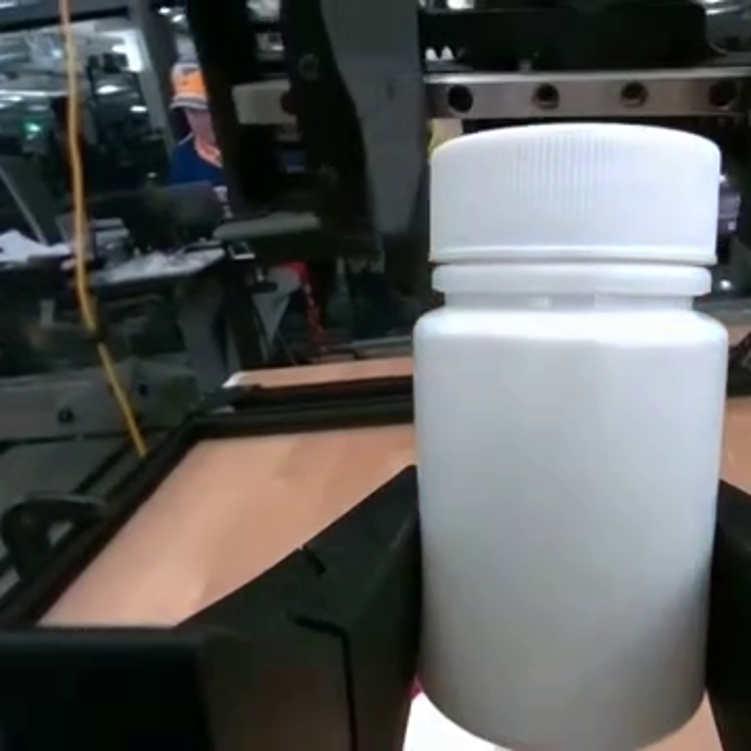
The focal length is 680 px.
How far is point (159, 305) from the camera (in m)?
3.17
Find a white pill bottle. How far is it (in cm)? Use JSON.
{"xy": [570, 353], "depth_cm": 7.4}
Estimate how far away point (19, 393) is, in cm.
335.3
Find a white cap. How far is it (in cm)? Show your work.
Location: (583, 190)
Edges: (432, 192), (716, 194)
Span in the image = sqrt((716 - 432)^2 + (194 - 192)^2) = 284 px
True span: about 3.4 cm
Depth = focal length * true span / span in the image = 680 * 3.4 / 284 = 8.1 cm
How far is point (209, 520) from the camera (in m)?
0.51
